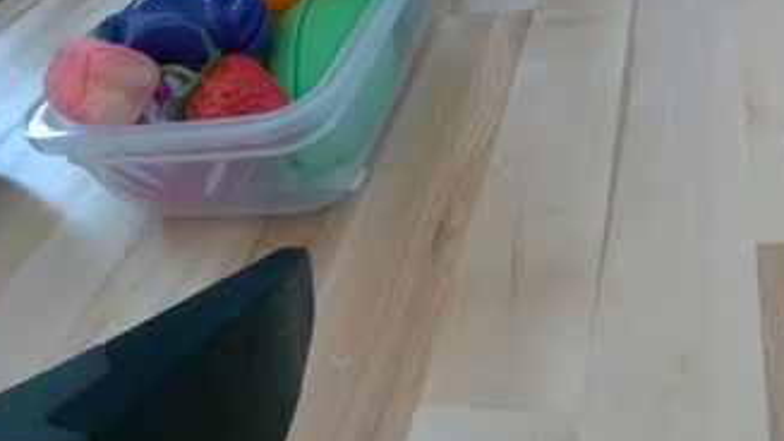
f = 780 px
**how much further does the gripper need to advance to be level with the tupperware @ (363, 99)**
16.5 cm

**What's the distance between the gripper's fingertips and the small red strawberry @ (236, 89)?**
16.4 cm

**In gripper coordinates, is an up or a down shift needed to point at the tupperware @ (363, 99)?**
Down

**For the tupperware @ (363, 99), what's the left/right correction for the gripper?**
Left 5.1 cm

